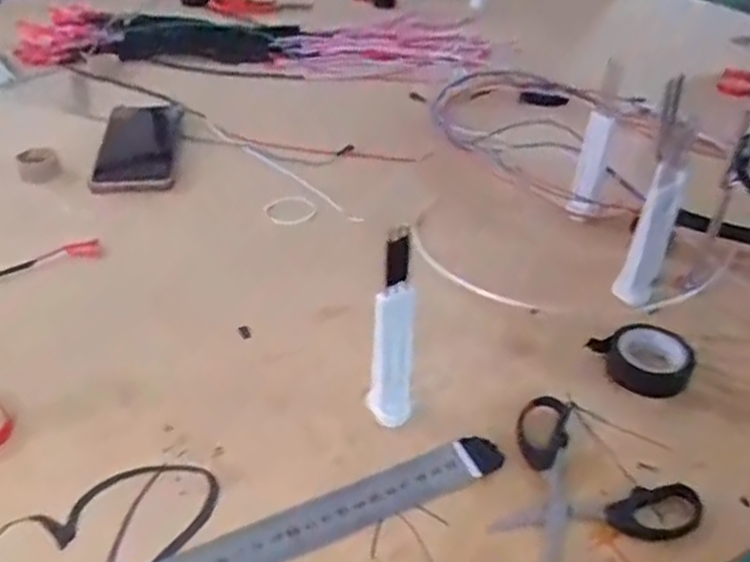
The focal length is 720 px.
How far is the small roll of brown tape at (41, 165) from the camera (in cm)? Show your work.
Opposite edges: (17, 165), (60, 165)
Actual span across the line of sight ≈ 4.1 cm
Apparent span = 60 − 17 = 43 px
Distance = focal length × actual span / apparent span = 720 × 4.1 / 43 = 68.7 cm
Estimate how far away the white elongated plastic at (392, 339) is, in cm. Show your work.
Opposite edges: (393, 229), (388, 427)
Actual span across the line of sight ≈ 11.5 cm
Apparent span = √((393 − 388)² + (427 − 229)²) = 198 px
Distance = focal length × actual span / apparent span = 720 × 11.5 / 198 = 41.8 cm
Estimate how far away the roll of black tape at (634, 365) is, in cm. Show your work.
Opposite edges: (588, 340), (688, 381)
Actual span across the line of sight ≈ 7.4 cm
Apparent span = √((688 − 588)² + (381 − 340)²) = 108 px
Distance = focal length × actual span / apparent span = 720 × 7.4 / 108 = 49.3 cm
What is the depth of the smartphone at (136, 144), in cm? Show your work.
Opposite edges: (92, 191), (182, 113)
Actual span across the line of sight ≈ 12.2 cm
Apparent span = √((182 − 92)² + (191 − 113)²) = 119 px
Distance = focal length × actual span / apparent span = 720 × 12.2 / 119 = 73.8 cm
